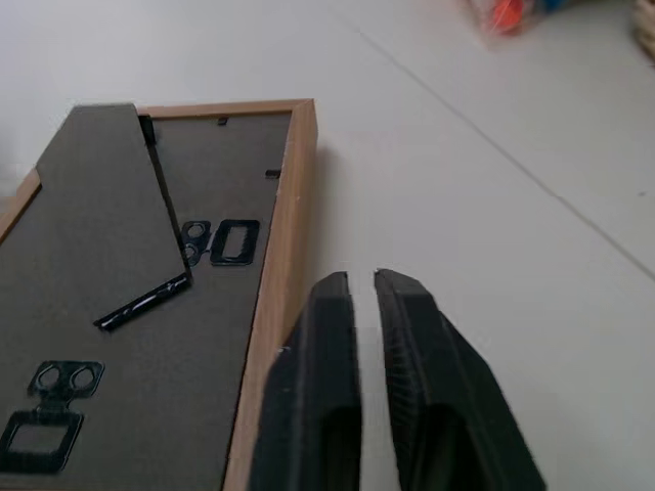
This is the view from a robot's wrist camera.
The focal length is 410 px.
Question: What distance separates point <175, 389> from point <92, 309>? (in m) No need to be exact.
Answer: 0.05

Question: how far is point <235, 431> from point <399, 444> in real life
(in m) No need to be exact.
Answer: 0.06

Question: Where along the depth axis is point <175, 389>, counting from the camera? (in m) No need to be exact.
Answer: 0.12

